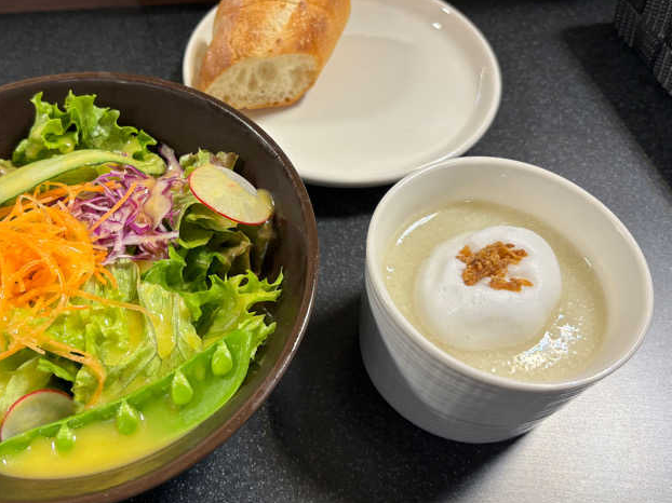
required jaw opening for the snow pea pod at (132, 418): 1.9cm
